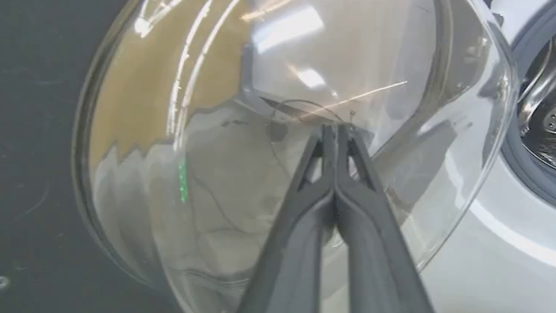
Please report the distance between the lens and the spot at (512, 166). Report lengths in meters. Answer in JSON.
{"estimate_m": 0.454}
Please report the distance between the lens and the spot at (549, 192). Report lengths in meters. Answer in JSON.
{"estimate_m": 0.447}
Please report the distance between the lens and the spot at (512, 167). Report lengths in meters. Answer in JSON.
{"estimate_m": 0.456}
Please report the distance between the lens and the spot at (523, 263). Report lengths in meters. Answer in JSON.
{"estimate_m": 0.498}
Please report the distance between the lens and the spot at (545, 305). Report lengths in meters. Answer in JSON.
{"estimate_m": 0.516}
